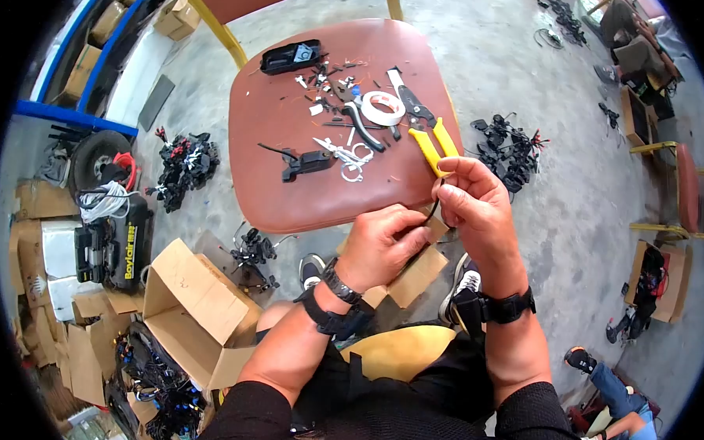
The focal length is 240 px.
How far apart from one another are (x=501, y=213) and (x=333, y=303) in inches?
8.76

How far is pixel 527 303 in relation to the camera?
0.23 m

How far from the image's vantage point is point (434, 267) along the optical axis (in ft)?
2.09

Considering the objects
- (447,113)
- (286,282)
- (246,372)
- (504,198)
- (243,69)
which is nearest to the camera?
(504,198)

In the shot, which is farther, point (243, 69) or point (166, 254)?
point (166, 254)

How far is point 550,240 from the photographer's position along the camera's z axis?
26.91 inches

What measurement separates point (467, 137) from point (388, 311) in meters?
0.68

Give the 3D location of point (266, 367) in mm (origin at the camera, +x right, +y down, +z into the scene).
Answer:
(-119, 200, 271)

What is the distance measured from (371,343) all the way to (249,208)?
1.488 feet

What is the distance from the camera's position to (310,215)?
358mm

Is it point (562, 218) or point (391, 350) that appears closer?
point (391, 350)

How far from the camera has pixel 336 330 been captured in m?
0.30

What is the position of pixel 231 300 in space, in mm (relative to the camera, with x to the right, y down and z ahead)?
(-367, 241, 639)

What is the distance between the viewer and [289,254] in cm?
84.5

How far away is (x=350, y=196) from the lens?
0.34m

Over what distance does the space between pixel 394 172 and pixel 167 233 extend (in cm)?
113.8

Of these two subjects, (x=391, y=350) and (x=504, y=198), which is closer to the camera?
(x=504, y=198)

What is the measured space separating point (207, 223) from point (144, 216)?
0.43m

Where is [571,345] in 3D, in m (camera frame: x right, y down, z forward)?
(1.022, 0.587, 0.651)

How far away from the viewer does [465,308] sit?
0.27 m

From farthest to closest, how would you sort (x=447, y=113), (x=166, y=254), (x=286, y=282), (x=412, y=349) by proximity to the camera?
(x=286, y=282) > (x=166, y=254) > (x=412, y=349) > (x=447, y=113)

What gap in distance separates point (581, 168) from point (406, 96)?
90.0cm

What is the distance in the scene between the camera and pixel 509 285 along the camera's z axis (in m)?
0.24
